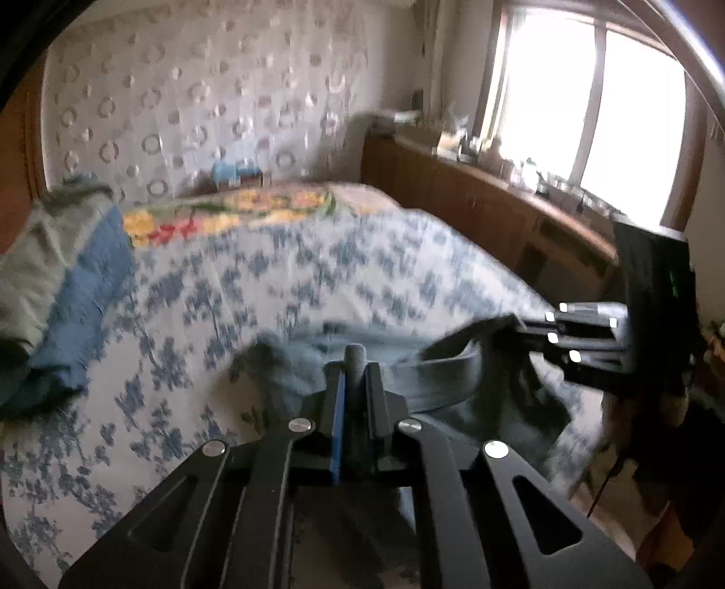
Question: depth of the spot at pixel (414, 112)
(in cm)
Answer: about 176 cm

Question: Can you measure the spot at pixel (203, 290) to the spot at pixel (374, 225), in cm?
Answer: about 28 cm

Question: Distance from the spot at pixel (228, 168) to the spot at pixel (508, 99), in cm?
Answer: about 202 cm

Question: The spot at pixel (539, 226) is it farther from camera than the spot at pixel (202, 252)?
Answer: yes

